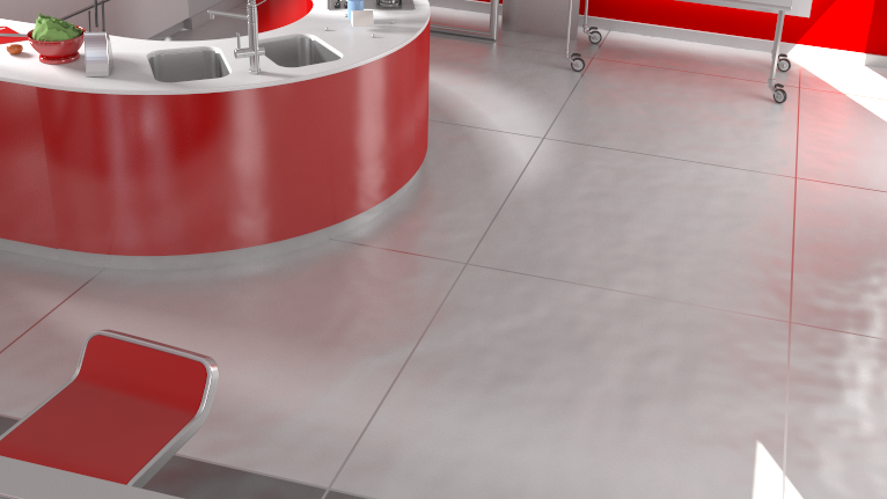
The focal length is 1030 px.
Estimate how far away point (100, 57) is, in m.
4.293
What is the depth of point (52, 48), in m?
4.391
